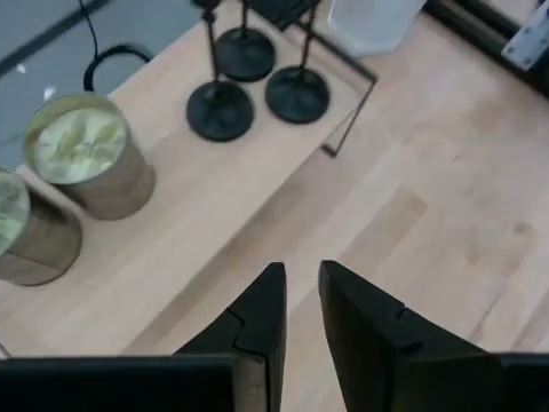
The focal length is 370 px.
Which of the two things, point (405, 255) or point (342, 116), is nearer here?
point (342, 116)

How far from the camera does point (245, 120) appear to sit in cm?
36.6

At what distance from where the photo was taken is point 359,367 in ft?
0.24

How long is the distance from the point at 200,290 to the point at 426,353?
0.43m

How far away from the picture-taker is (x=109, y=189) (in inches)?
10.94

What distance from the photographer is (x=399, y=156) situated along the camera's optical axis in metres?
0.55

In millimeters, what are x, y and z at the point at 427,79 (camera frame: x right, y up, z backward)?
(242, 201, -593)

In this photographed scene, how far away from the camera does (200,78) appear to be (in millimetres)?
387

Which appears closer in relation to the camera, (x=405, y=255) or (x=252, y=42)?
(x=252, y=42)

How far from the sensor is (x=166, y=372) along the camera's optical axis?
0.04m

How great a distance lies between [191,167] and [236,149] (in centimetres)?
4.7

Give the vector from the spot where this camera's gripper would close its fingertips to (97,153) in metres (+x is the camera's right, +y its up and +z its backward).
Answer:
(-0.134, 0.058, -0.152)

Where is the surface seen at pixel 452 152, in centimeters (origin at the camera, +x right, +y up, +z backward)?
(26.4, 7.9, -55.5)

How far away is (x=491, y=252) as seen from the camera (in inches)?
20.08

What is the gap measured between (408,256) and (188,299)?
0.966ft

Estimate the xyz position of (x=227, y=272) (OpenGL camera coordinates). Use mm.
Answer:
(-61, -85, -471)

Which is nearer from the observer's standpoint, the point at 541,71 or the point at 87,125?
the point at 87,125

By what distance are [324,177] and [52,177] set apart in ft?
1.16

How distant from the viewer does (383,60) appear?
0.60 m

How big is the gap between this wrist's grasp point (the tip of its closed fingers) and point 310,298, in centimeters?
37.6

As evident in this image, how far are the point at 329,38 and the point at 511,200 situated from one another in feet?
1.21

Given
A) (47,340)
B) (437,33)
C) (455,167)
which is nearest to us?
(47,340)

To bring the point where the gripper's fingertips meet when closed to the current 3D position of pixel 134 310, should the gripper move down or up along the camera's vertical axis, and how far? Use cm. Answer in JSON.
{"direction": "down", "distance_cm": 6.9}

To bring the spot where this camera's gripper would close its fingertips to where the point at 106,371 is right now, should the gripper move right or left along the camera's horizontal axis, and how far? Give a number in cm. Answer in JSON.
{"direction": "left", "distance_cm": 2.4}

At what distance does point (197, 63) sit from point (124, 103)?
0.09 m

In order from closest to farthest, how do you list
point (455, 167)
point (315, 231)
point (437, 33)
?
point (315, 231)
point (455, 167)
point (437, 33)

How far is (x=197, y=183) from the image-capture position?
0.35 meters
